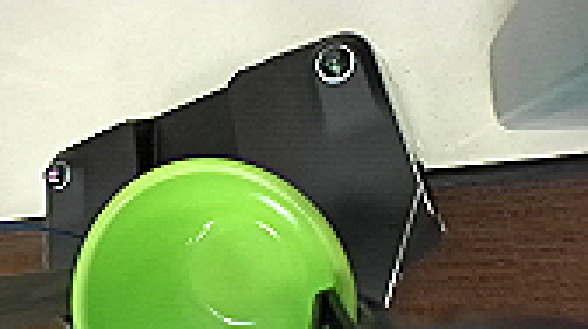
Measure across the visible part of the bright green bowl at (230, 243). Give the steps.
Real size: about 12.2 cm
Opposite edges: (85, 243), (337, 243)
Size in pixels = 337 - 85 = 252 px
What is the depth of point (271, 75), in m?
0.47
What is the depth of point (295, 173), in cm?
43.0
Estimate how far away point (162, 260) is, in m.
0.17
